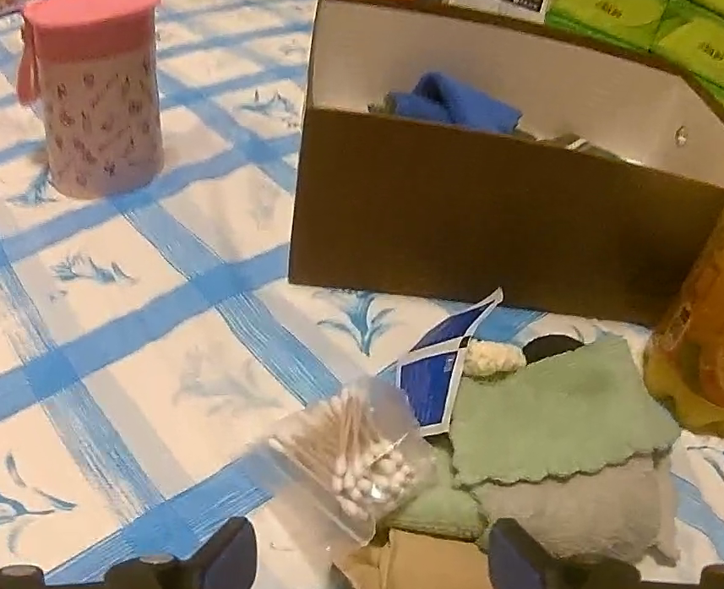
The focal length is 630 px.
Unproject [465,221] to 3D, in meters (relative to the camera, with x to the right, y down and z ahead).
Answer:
(0.057, -0.041, 0.345)

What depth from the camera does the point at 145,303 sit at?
34.8 cm

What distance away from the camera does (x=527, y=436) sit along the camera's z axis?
0.917ft

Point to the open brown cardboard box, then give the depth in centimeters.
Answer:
[509, 240], 35.5 centimeters

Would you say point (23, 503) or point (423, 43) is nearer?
point (23, 503)

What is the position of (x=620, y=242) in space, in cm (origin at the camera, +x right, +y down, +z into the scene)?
(15.3, -3.4, 35.3)

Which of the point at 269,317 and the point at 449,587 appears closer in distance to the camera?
the point at 449,587

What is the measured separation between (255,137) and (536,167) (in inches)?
10.25

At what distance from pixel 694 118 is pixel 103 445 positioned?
533mm

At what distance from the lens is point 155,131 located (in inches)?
16.81

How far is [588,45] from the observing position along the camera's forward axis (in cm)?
50.8

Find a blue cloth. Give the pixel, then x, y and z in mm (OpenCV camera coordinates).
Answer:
(459, 100), at (72, -148, 460)

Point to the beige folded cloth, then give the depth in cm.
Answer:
(425,586), 23.0 cm

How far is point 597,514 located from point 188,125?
426 mm

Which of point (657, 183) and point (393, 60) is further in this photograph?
point (393, 60)

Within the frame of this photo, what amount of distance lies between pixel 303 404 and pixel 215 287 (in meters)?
0.097

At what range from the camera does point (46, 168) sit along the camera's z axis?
43.8cm

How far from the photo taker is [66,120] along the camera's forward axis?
379 millimetres

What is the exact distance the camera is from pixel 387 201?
0.336 m

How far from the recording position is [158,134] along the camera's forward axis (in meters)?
0.432
